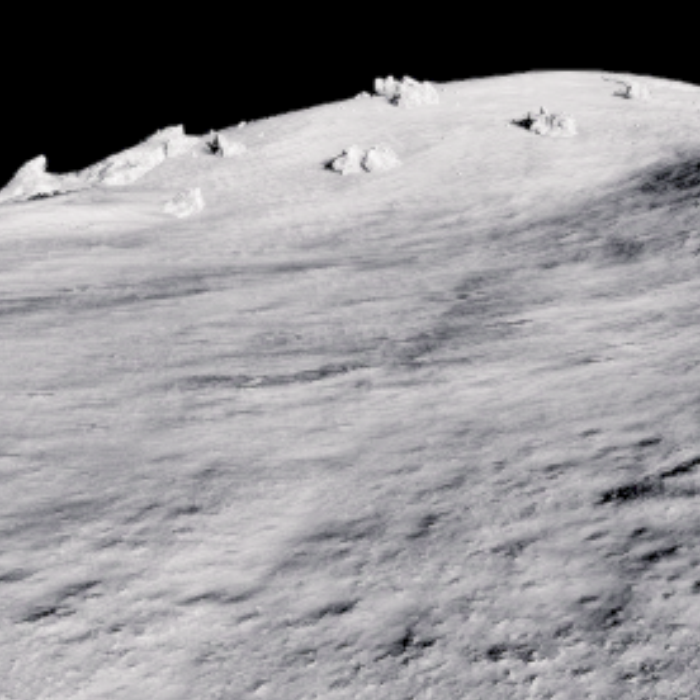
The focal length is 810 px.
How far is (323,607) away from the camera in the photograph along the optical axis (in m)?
9.92

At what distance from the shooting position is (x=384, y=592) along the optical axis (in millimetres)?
10091

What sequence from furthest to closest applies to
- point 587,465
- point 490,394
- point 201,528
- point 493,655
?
1. point 490,394
2. point 587,465
3. point 201,528
4. point 493,655

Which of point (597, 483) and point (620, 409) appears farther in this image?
point (620, 409)

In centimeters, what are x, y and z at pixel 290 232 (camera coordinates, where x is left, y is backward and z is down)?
(473, -6443, -970)

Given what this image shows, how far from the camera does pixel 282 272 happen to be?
39857 mm

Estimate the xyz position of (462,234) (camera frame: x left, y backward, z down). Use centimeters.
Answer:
(-773, -5477, -808)

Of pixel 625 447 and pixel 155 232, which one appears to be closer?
pixel 625 447

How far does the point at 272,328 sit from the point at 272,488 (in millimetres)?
12398

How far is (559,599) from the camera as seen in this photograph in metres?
9.49

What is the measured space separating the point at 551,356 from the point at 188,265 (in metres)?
30.7

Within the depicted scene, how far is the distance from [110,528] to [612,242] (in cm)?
3192

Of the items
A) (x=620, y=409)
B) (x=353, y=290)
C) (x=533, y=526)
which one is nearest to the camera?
(x=533, y=526)

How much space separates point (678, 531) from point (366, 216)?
5877cm

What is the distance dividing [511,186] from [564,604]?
224ft

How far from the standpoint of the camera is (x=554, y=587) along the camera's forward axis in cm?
976

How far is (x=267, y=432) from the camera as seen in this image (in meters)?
15.9

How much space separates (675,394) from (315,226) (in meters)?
51.7

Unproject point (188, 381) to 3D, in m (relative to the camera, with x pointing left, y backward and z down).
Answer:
(3.73, -19.59, 0.57)

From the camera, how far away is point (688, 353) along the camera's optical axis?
18.6m

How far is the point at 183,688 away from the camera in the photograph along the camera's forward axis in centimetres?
876

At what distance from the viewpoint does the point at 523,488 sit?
41.0 feet
